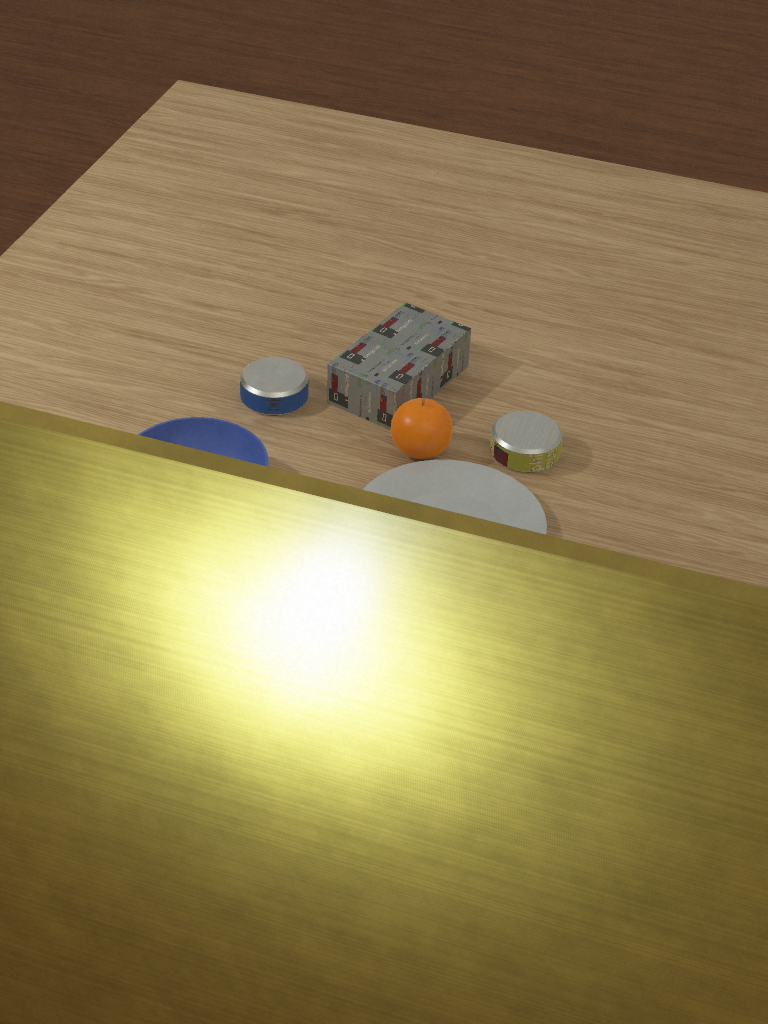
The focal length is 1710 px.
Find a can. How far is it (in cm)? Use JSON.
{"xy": [526, 441], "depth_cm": 202.8}
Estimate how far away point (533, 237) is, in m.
2.462
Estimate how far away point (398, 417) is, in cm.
202.1
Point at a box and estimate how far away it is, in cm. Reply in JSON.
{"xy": [398, 364], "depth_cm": 209.8}
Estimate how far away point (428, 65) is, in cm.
442.2
